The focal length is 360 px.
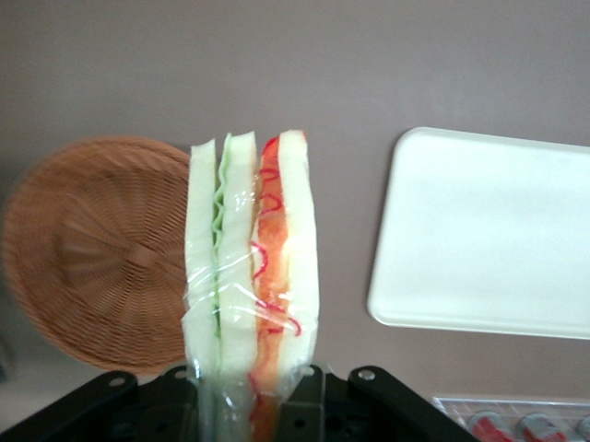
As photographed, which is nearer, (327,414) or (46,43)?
(327,414)

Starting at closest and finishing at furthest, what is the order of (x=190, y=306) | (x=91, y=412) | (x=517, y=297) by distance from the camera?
(x=91, y=412) → (x=190, y=306) → (x=517, y=297)

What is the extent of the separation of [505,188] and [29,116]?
582mm

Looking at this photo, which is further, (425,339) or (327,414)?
(425,339)

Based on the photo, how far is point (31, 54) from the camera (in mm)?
395

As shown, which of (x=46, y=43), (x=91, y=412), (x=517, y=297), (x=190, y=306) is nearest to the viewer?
(x=91, y=412)

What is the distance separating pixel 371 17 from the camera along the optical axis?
39.9cm

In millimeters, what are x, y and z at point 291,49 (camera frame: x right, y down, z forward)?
(-7, -201, 404)

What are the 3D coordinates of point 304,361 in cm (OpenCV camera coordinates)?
(0.2, 4.3, 11.2)

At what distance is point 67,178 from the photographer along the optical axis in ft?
1.317

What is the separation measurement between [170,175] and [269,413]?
0.366m

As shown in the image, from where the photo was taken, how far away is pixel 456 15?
0.401m

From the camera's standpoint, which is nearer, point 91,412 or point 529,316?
point 91,412

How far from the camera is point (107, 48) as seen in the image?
0.397 m

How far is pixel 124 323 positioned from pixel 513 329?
538 millimetres

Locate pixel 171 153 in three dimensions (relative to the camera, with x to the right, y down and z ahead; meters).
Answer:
(-0.131, -0.075, 0.371)

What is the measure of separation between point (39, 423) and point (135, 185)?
0.371m

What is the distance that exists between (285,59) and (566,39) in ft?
1.066

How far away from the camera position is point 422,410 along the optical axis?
95 mm

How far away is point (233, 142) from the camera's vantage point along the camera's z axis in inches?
5.78

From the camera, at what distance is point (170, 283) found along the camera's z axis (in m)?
0.460

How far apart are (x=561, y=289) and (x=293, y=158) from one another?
1.739 ft

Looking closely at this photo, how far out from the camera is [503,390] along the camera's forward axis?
0.539 m
